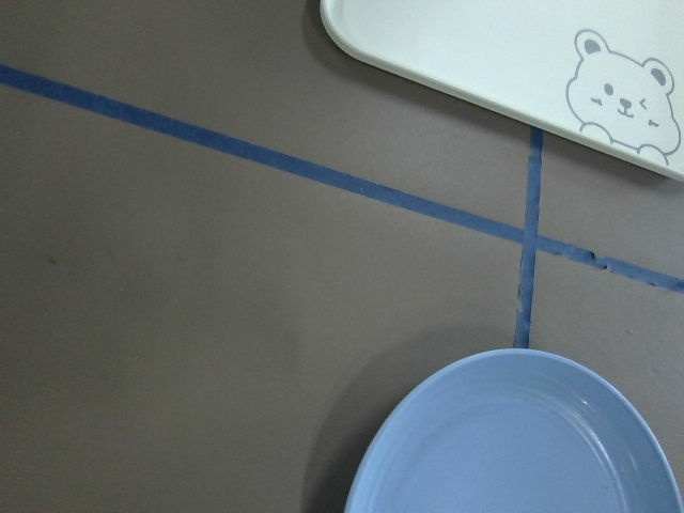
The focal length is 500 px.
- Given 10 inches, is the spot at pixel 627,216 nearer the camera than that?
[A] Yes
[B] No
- [B] No
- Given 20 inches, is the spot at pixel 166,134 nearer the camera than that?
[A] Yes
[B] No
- [A] Yes
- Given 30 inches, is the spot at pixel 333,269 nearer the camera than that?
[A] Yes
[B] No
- [A] Yes
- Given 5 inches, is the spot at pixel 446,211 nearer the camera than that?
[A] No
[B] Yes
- [A] No
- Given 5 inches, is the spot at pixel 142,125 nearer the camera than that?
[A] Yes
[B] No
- [B] No
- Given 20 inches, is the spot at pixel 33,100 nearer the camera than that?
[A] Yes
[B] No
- [A] Yes
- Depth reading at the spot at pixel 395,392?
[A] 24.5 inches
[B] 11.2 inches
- [B] 11.2 inches
